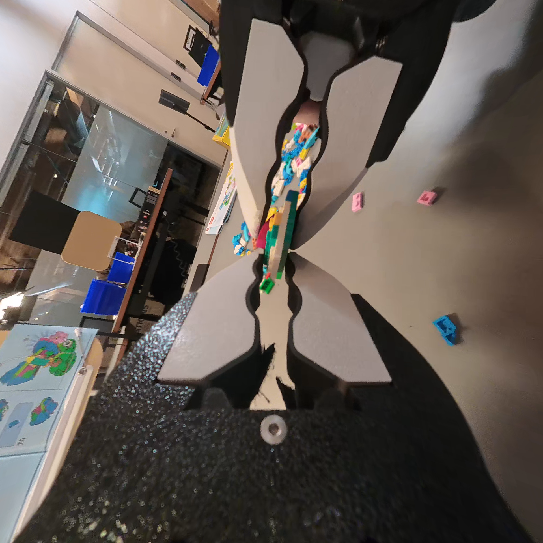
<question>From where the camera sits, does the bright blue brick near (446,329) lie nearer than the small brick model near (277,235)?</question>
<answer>No</answer>
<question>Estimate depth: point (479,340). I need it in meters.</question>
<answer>Around 0.114 meters.</answer>
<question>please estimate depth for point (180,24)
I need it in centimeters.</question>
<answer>Close to 367.9 centimeters.</answer>
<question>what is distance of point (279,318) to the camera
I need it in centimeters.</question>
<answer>It's 25.6 centimeters away.</answer>
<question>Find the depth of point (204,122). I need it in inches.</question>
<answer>153.9 inches.</answer>
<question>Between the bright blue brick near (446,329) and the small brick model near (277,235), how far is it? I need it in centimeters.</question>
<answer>My estimate is 10.7 centimeters.</answer>
